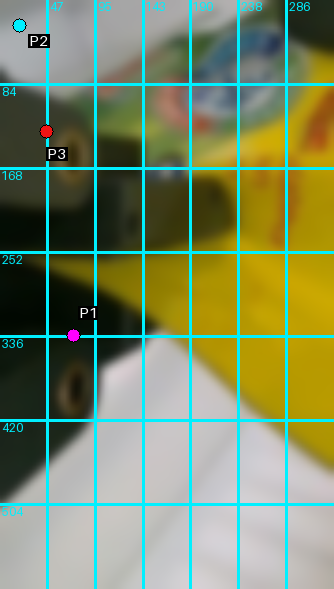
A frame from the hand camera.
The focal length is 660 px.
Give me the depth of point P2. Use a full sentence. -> The distance between the lens and point P2 is 207 mm.
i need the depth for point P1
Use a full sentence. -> The camera is separated from point P1 by 75 mm.
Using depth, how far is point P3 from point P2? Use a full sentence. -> A straight line from point P3 to point P2 would be 165 mm long.
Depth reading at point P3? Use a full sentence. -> The depth at point P3 is 64 mm.
